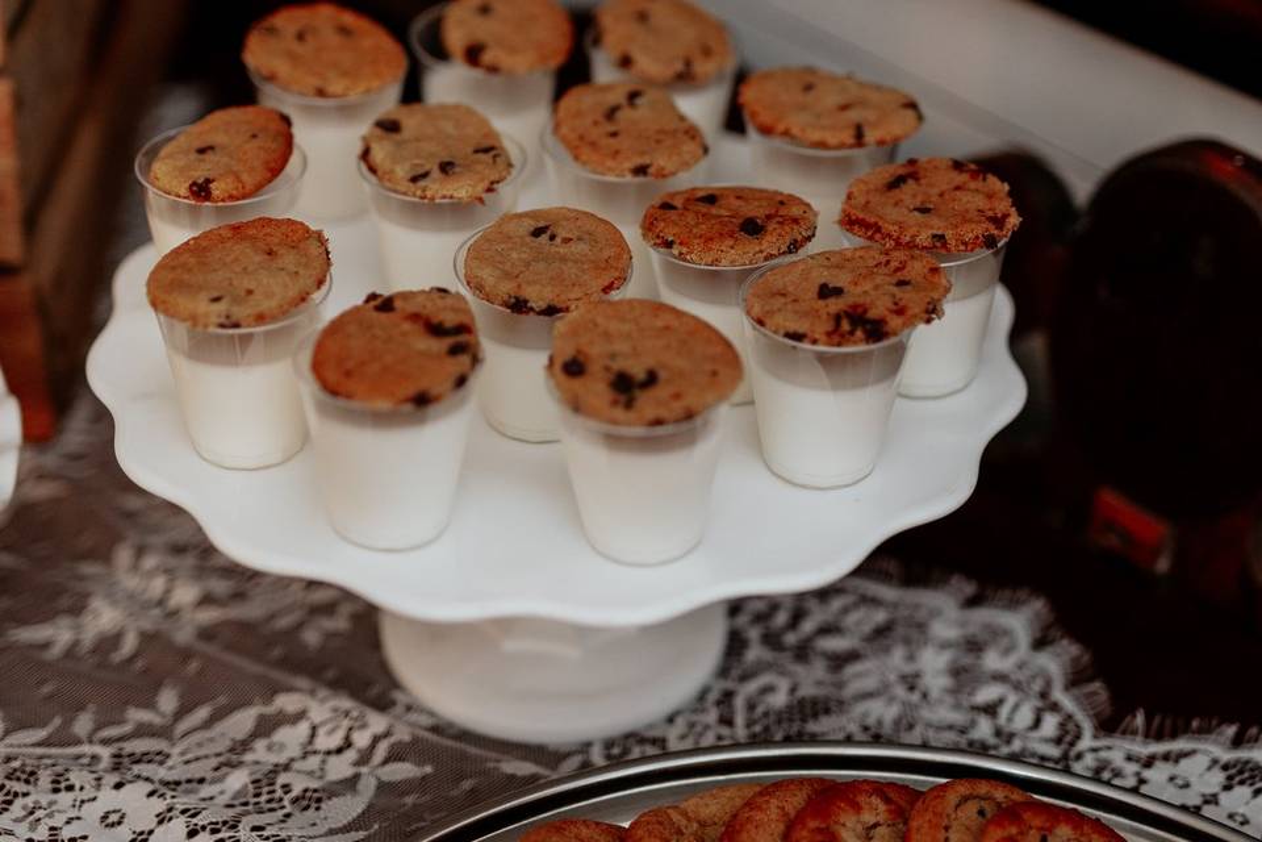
Input: How far from the clear plastic shot glass @ <385, 462> is the cake stand pedestal base @ <554, 671>?
Output: ~5.0 inches.
Input: Is the gap between the camera and the surface at <978, 57> smaller than 20 inches? Return a boolean.
Output: False
Input: distance from camera to the white cake stand?
Output: ~22.6 inches.
Input: What's the depth to the cake stand pedestal base?
Output: ~25.7 inches.
Input: Can you tell me whether the cookie on tray @ <848, 296> or the surface at <1041, 558> is closer to the camera?
Output: The cookie on tray @ <848, 296>.
Input: The surface at <1216, 166> further away than the clear plastic shot glass @ <385, 462>? Return a boolean.
Output: True
